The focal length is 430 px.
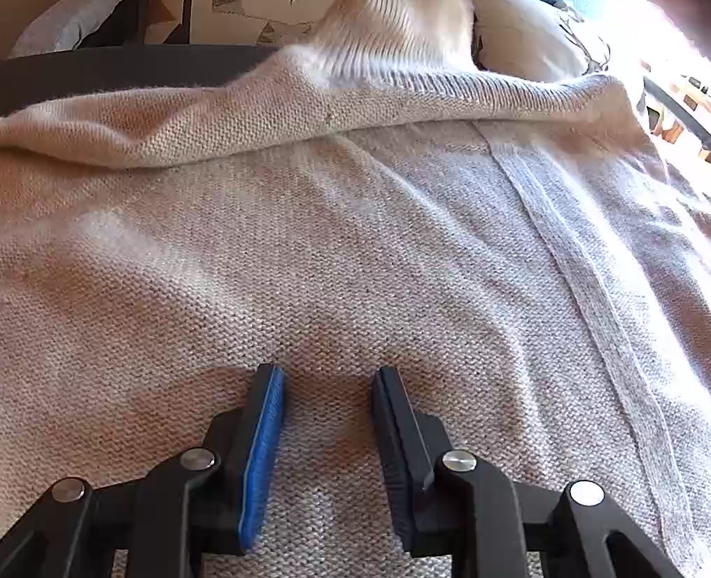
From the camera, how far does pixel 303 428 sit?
0.117 m

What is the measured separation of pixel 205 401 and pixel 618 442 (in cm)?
13.9

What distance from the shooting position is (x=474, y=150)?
0.709 ft

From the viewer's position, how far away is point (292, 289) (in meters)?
0.145

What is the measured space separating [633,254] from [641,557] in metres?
0.180

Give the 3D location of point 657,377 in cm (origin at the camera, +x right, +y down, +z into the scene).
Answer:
(12.5, 3.8, 14.4)

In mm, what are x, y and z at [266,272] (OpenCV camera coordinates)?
(-31, -6, 148)

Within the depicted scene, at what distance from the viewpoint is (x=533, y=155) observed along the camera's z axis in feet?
0.740

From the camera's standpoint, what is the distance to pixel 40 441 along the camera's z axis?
9.7cm

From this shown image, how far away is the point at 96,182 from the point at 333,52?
129mm

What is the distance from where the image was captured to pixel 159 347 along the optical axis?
0.123 meters

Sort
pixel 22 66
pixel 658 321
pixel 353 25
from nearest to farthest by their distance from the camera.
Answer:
pixel 658 321
pixel 353 25
pixel 22 66

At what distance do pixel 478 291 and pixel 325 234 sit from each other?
0.062 metres

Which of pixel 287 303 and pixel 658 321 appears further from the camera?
pixel 658 321

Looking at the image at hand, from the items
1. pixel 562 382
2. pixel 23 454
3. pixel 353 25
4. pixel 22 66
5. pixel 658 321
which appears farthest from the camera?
pixel 22 66

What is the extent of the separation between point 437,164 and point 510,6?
68.3 centimetres

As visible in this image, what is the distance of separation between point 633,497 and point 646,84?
1079 millimetres

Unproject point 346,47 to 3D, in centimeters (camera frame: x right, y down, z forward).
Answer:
(-0.3, -12.1, 19.3)

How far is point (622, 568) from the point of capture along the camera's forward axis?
2.12 inches

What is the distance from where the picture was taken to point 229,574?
8.7cm

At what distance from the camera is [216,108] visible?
6.71 inches

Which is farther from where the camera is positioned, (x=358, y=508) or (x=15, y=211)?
(x=15, y=211)
